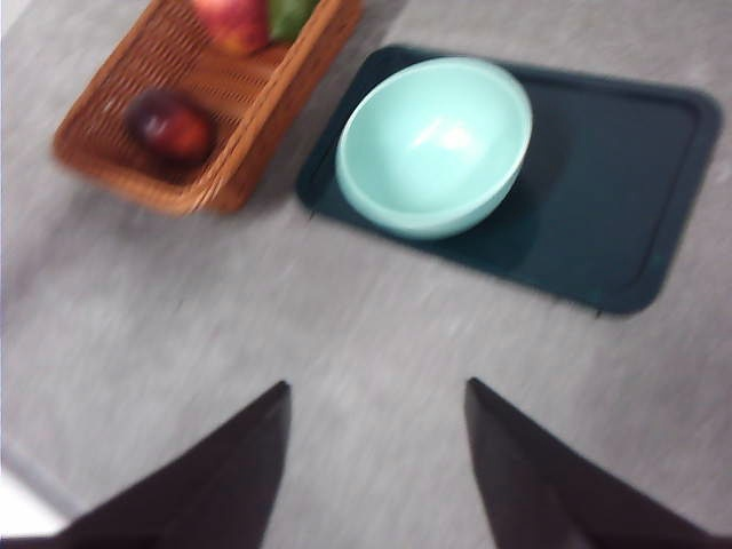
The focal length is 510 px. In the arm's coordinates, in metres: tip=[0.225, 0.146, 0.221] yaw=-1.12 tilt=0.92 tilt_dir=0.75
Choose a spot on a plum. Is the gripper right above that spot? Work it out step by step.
Plum: at (173, 127)
Going straight down, the gripper lands at: (500, 486)
Error right in the image ≈ -0.215 m
Error up in the image ≈ 0.258 m
Image right, in the arm's axes = (cos(yaw), sin(yaw)) = (cos(-1.12), sin(-1.12)) = (0.436, -0.900)
Image up, in the arm's axes = (-sin(yaw), cos(yaw)) = (0.900, 0.436)
Move = error right * image right + error up * image up = -0.215 * (0.436, -0.900) + 0.258 * (0.900, 0.436) = (0.138, 0.306) m
Target = tip + move = (0.225, 0.146) + (0.138, 0.306) = (0.363, 0.452) m
Distance to move = sqrt(0.138^2 + 0.306^2) = 0.336 m
Lined up (within 0.02 m)? 0.336 >= 0.02, so no
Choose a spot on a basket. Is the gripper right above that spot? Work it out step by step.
Basket: at (235, 156)
Going straight down, the gripper lands at: (500, 486)
Error right in the image ≈ -0.152 m
Error up in the image ≈ 0.212 m
Image right, in the arm's axes = (cos(yaw), sin(yaw)) = (cos(-1.12), sin(-1.12)) = (0.436, -0.900)
Image up, in the arm's axes = (-sin(yaw), cos(yaw)) = (0.900, 0.436)
Move = error right * image right + error up * image up = -0.152 * (0.436, -0.900) + 0.212 * (0.900, 0.436) = (0.125, 0.229) m
Target = tip + move = (0.225, 0.146) + (0.125, 0.229) = (0.350, 0.375) m
Distance to move = sqrt(0.125^2 + 0.229^2) = 0.261 m
Lined up (within 0.02 m)? 0.261 >= 0.02, so no
